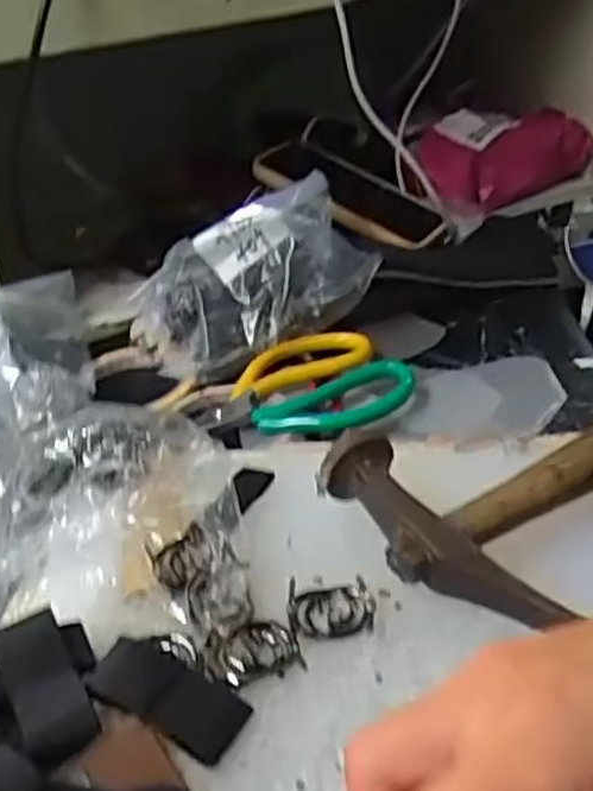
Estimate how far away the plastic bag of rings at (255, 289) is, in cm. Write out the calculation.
Endpoints: (133, 341), (343, 235)
True size ~ 17.0 cm
Size in the image = sqrt((343 - 133)**2 + (341 - 235)**2) = 235 px
Focal length ~ 830 px
Distance = focal length * true size / size in the image = 830 * 17.0 / 235 = 60.0 cm
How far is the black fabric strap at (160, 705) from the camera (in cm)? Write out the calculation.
Endpoints: (100, 659), (233, 743)
True size ~ 5.7 cm
Size in the image = sqrt((233 - 100)**2 + (743 - 659)**2) = 157 px
Distance = focal length * true size / size in the image = 830 * 5.7 / 157 = 30.1 cm
